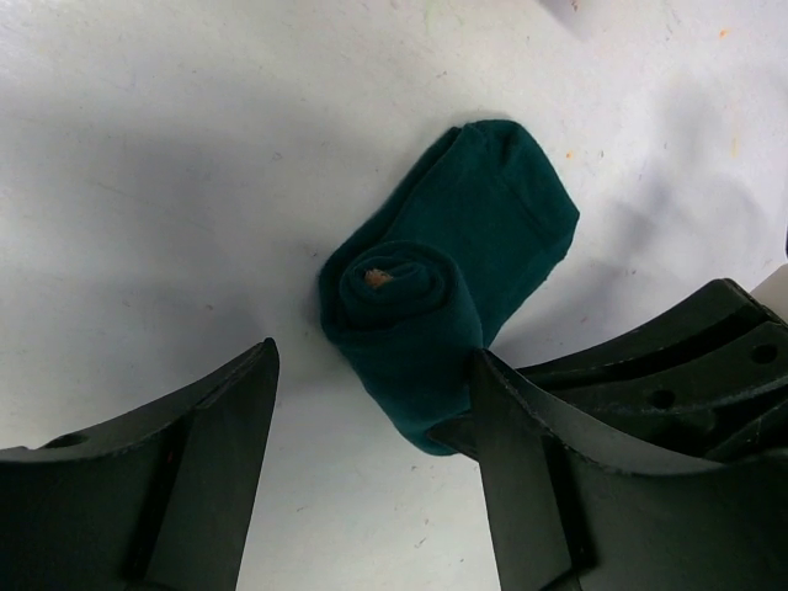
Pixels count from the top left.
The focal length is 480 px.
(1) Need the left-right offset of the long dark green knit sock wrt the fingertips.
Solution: 0.6 in to the right
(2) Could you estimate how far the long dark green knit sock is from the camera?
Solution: 6.0 in
